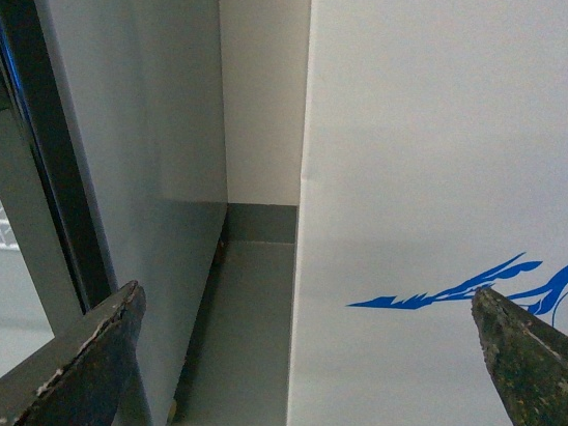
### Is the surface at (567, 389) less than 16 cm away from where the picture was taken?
Yes

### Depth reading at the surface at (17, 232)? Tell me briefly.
The depth of the surface at (17, 232) is 26.7 cm.

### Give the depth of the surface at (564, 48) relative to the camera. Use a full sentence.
The distance from the camera to the surface at (564, 48) comes out to 19.6 cm.

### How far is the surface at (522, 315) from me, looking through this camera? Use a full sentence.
Looking through the camera, the surface at (522, 315) is about 8.7 cm away.

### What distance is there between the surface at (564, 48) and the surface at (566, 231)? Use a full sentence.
Measured in 3D, the distance from the surface at (564, 48) to the surface at (566, 231) is 11.1 cm.

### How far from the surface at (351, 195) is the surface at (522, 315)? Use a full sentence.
The distance separating the surface at (522, 315) and the surface at (351, 195) is roughly 15.8 cm.

